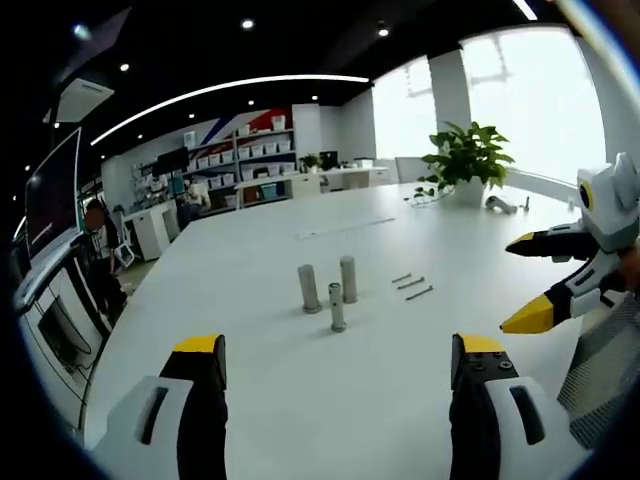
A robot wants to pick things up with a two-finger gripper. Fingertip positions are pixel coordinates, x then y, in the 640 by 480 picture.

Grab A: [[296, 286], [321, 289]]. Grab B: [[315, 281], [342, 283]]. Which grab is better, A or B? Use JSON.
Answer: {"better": "A", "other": "finger_hits_object"}

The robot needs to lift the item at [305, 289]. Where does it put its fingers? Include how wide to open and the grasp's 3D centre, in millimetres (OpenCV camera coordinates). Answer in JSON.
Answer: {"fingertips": [[296, 287], [321, 289]], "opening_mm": 34, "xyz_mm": [-32, 56, 268]}

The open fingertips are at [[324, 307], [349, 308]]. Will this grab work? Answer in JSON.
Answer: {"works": true}

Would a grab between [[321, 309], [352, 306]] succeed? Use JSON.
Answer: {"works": true}

